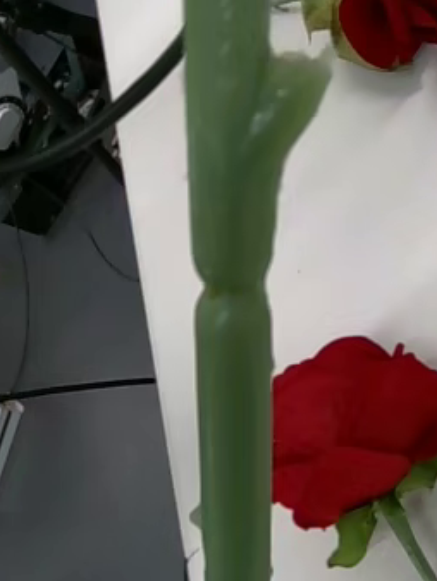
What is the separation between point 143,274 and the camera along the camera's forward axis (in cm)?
52.7

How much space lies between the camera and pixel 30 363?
2491 millimetres

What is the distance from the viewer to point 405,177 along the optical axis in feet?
1.133

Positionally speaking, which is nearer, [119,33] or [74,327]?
[119,33]

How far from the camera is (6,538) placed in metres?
2.245

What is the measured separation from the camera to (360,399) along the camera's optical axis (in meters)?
0.260

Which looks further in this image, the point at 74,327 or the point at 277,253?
the point at 74,327

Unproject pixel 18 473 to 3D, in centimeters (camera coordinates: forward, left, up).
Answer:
(231.2, 68.0, -62.2)

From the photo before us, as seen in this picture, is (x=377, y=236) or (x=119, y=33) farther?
(x=119, y=33)

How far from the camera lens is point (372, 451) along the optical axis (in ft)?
0.827

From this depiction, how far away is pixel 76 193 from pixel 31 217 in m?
0.237

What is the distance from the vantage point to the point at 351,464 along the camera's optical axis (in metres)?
0.250

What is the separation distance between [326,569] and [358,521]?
0.070 metres

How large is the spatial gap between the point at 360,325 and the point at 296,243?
76 millimetres

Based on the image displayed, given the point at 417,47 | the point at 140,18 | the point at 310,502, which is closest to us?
the point at 310,502

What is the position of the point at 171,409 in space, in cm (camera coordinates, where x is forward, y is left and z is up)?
(45.0, 3.1, -7.9)

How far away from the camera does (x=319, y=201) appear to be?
0.392m

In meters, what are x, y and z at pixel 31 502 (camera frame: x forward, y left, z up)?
(2.174, 0.595, -0.679)

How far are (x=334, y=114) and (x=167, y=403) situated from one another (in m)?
0.214

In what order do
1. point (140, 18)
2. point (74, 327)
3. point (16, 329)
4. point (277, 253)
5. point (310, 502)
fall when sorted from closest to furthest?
point (310, 502) < point (277, 253) < point (140, 18) < point (74, 327) < point (16, 329)

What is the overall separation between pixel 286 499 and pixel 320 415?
0.037m

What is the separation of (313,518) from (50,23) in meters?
1.233

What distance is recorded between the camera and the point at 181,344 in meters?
0.461
